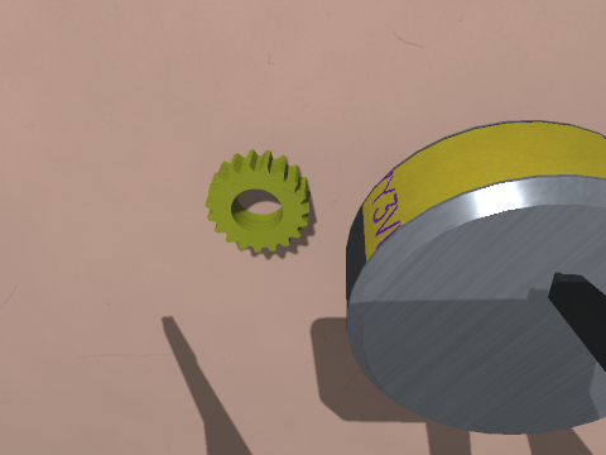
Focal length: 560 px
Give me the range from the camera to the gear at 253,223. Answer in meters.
Approximately 0.160 m.
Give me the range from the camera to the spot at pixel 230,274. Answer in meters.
Approximately 0.179 m.
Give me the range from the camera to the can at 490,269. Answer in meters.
Approximately 0.127 m.
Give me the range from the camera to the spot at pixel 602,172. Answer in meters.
Approximately 0.120 m.
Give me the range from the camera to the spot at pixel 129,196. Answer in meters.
Approximately 0.163 m.
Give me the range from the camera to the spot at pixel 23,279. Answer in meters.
Approximately 0.185 m.
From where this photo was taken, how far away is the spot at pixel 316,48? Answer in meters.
Roughly 0.135 m.
